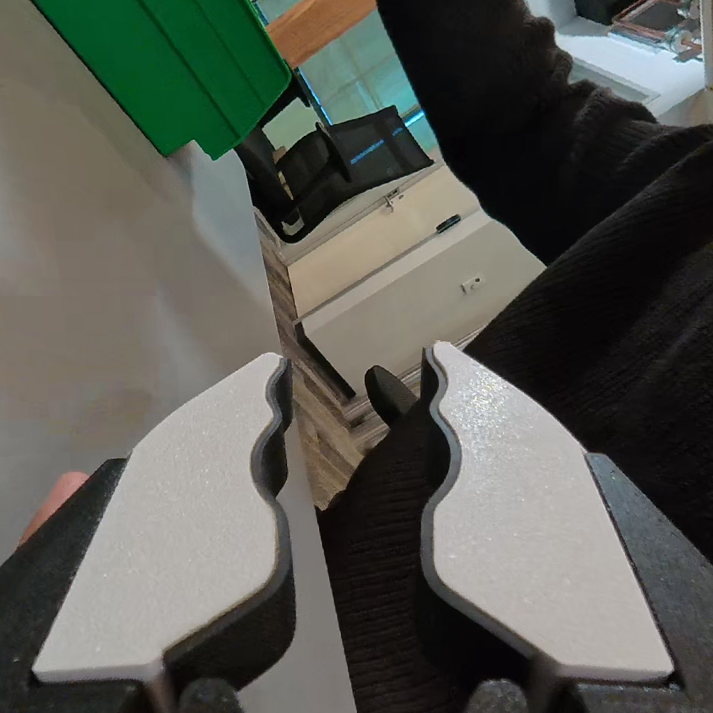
(1) The point at (75, 534) is how far from the camera? No need to be exact.
Solution: 78 mm, roughly.
(2) Looking at this photo, what's the depth of the black sleeve at (454, 18)? No need to be exact.
Solution: Depth: 449 mm.
(3) Seen from the camera, which is farther off, the point at (93, 343) or the point at (129, 83)?
Solution: I'd go with the point at (129, 83).
(4) How far does the point at (450, 262) lie from the point of view of this shot? No need to be exact.
Solution: 3297 mm from the camera.
(5) Which of the point at (654, 307) and the point at (83, 626) is the camera farther from?
Solution: It's the point at (654, 307).
(6) The point at (200, 279) closer than 400 mm to the lens? Reply YES or NO.
Solution: YES
